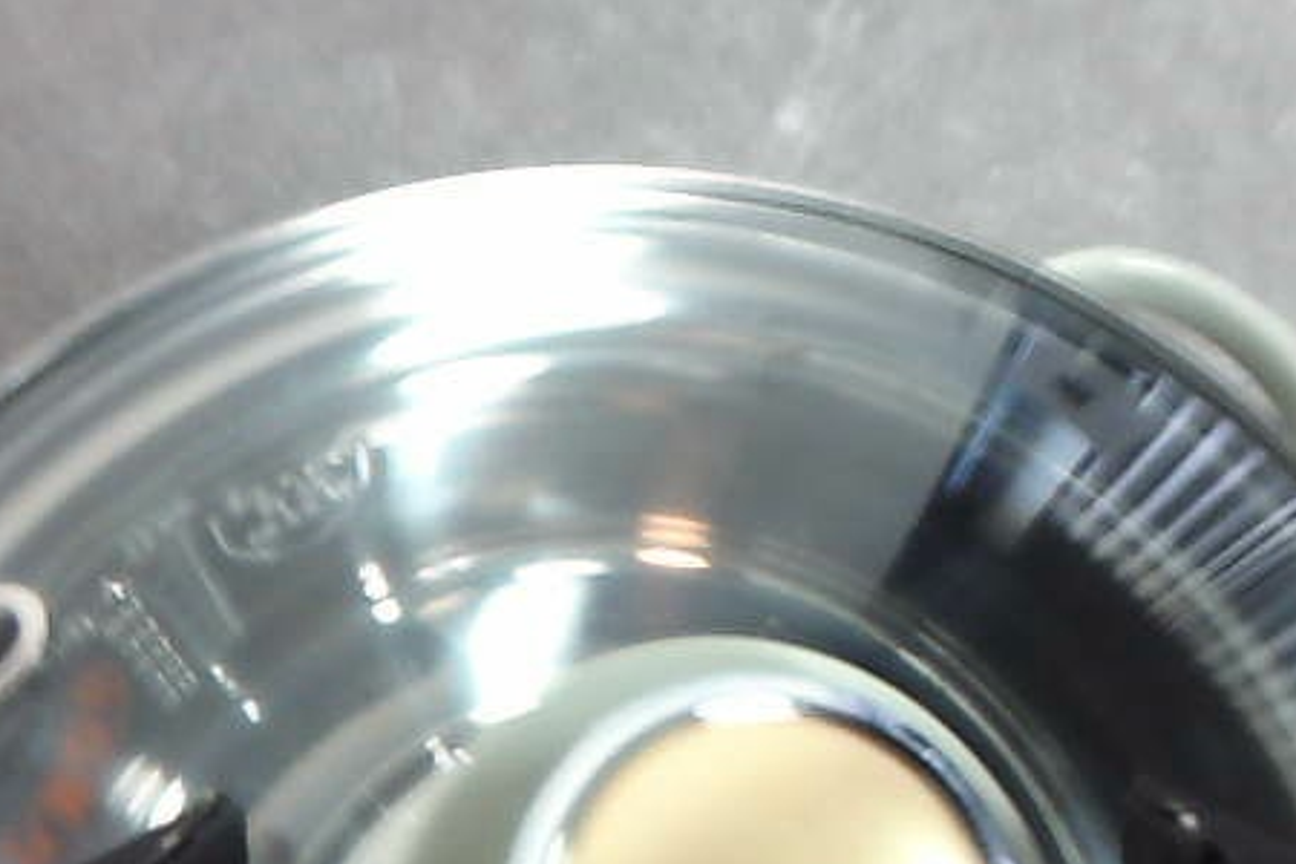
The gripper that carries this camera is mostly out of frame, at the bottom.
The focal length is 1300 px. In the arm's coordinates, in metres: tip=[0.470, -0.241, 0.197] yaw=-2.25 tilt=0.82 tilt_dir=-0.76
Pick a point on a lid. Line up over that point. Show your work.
Lid: pixel (476, 511)
Spot straight below the gripper: (686, 833)
Gap right in the picture ≈ -0.030 m
Gap up in the picture ≈ 0.069 m
Picture right, in the arm's axes = (cos(yaw), sin(yaw)) = (cos(-2.25), sin(-2.25)) = (-0.628, -0.778)
Picture up, in the arm's axes = (-sin(yaw), cos(yaw)) = (0.778, -0.628)
Move = gap right * picture right + gap up * picture up = -0.030 * (-0.628, -0.778) + 0.069 * (0.778, -0.628) = (0.073, -0.020) m
Target = tip + move = (0.470, -0.241) + (0.073, -0.020) = (0.543, -0.261) m
Distance to move = sqrt(0.073^2 + (-0.020)^2) = 0.076 m
Lined up already (within 0.02 m)? 0.076 >= 0.02, so no
